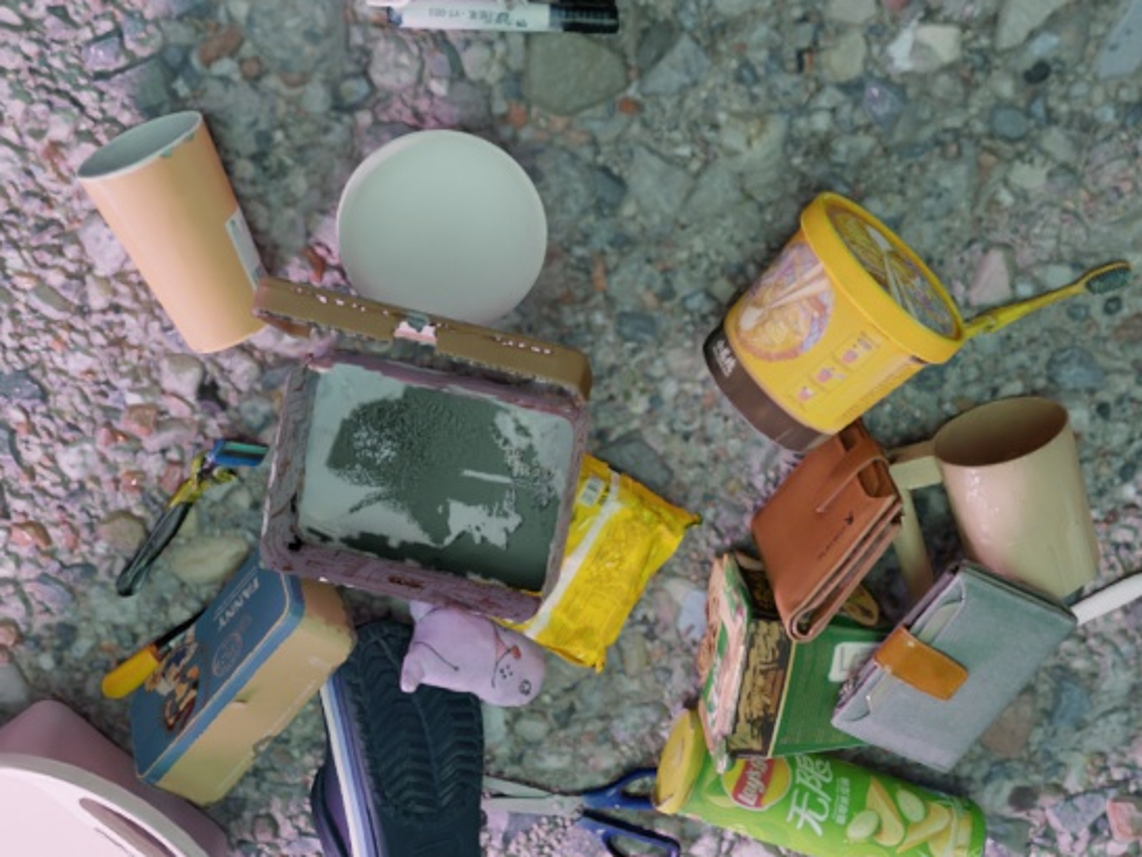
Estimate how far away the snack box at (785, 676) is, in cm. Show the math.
Edges: (721, 553), (721, 768)
Physical size ~ 13.6 cm
Apparent size = 768 - 553 = 215 px
Focal length ~ 1920 px
Distance from the camera = focal length * physical size / apparent size = 1920 * 13.6 / 215 = 121.5 cm
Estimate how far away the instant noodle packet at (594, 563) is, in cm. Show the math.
Edges: (642, 483), (544, 650)
Physical size ~ 12.2 cm
Apparent size = sqrt((642 - 544)**2 + (650 - 483)**2) = 194 px
Distance from the camera = focal length * physical size / apparent size = 1920 * 12.2 / 194 = 120.7 cm
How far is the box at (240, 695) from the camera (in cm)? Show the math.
Edges: (318, 582), (144, 781)
Physical size ~ 16.7 cm
Apparent size = sqrt((318 - 144)**2 + (781 - 582)**2) = 264 px
Distance from the camera = focal length * physical size / apparent size = 1920 * 16.7 / 264 = 121.5 cm
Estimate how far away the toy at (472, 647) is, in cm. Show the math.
Edges: (408, 646), (545, 668)
Physical size ~ 8.9 cm
Apparent size = sqrt((545 - 408)**2 + (668 - 646)**2) = 139 px
Distance from the camera = focal length * physical size / apparent size = 1920 * 8.9 / 139 = 122.9 cm
